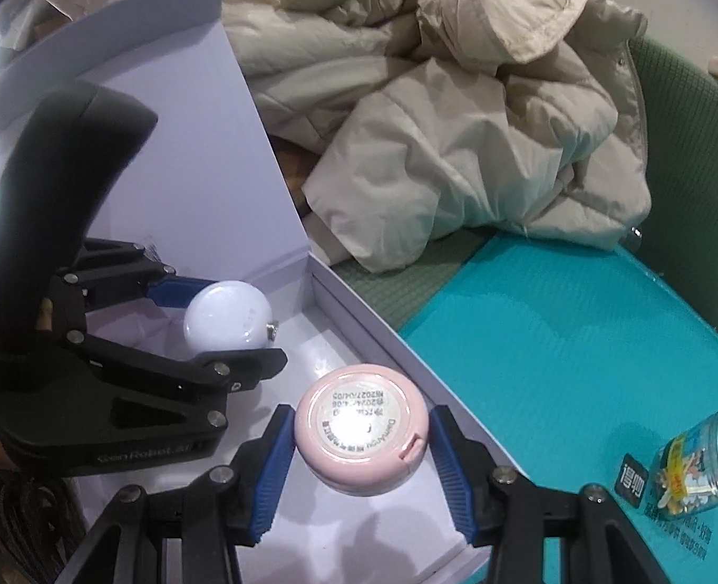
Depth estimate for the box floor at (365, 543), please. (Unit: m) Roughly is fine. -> 0.15
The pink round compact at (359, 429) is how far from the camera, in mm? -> 88
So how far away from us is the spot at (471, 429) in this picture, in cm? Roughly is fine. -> 15
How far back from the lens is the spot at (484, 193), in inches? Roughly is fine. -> 10
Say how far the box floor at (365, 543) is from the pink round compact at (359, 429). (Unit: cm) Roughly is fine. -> 12
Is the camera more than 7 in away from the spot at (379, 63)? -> yes
